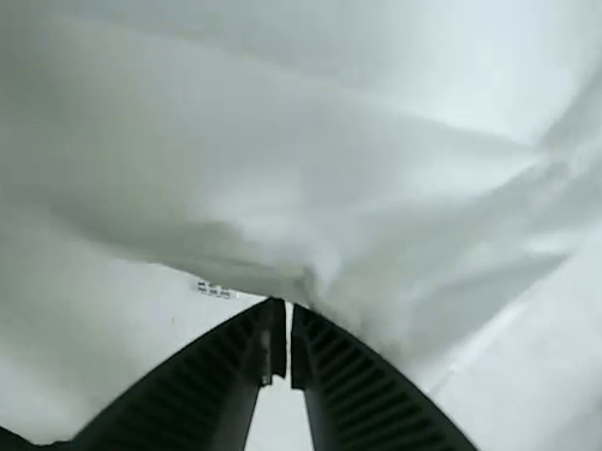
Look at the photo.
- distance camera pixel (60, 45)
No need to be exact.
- Around 13 cm
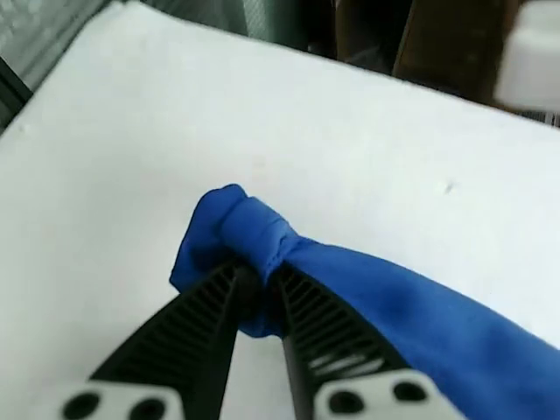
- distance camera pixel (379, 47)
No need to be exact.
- Around 174 cm
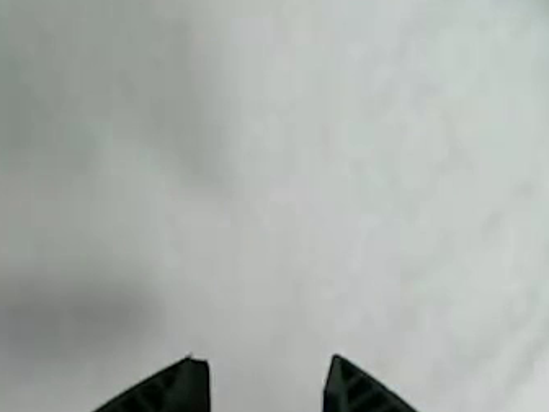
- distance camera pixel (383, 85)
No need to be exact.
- Around 15 cm
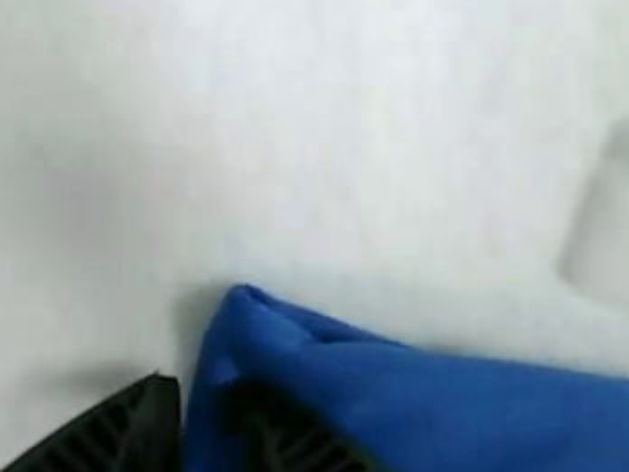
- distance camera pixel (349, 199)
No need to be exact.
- Around 13 cm
